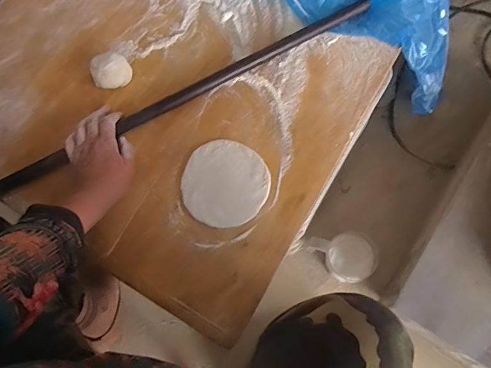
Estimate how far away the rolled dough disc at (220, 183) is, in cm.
59.2
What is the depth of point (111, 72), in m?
0.633
